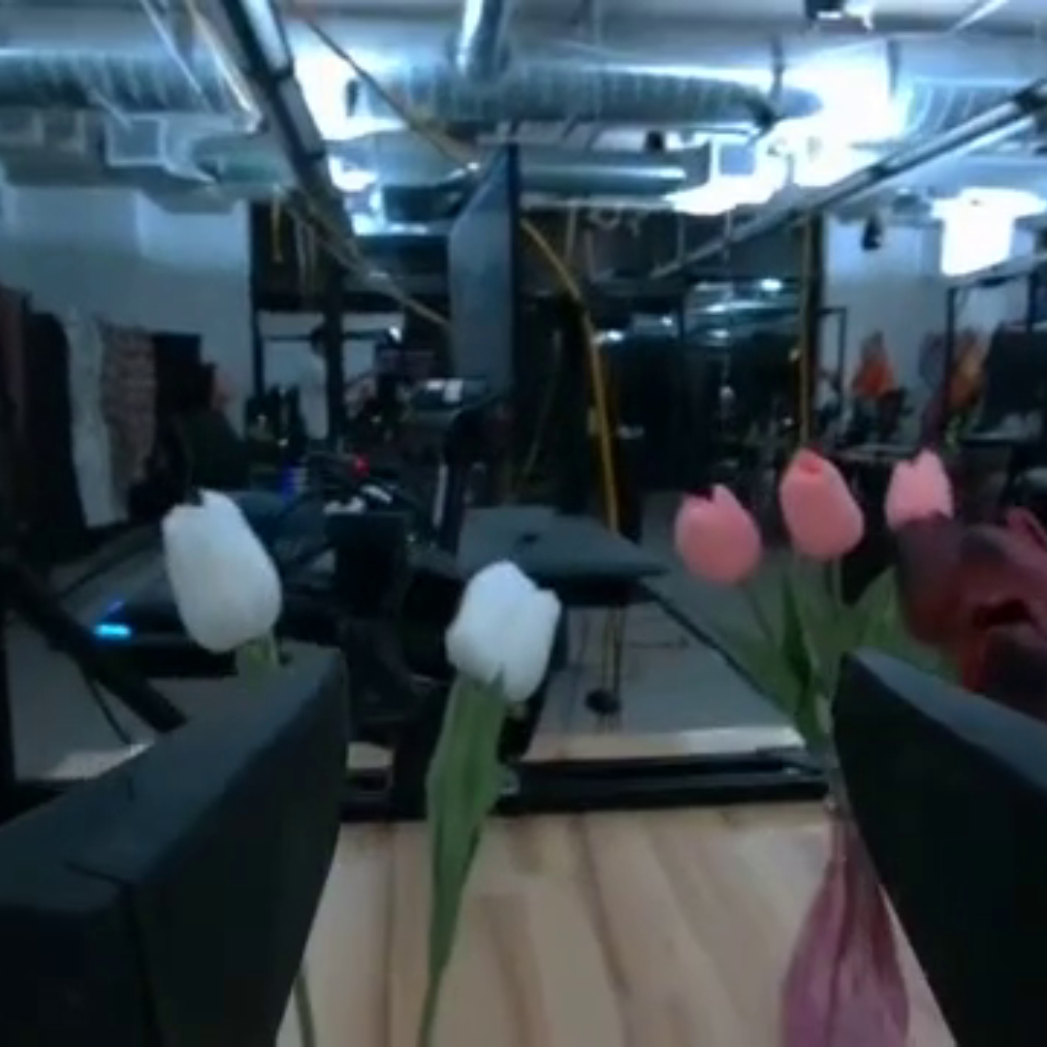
How broad is the pink tulip at (x=713, y=533)? Give it in centimeters. Round it. Answer: 4cm
From this vantage point, how far off is the pink tulip at (x=713, y=533)? Give it in centimeters. Round it. Answer: 46cm
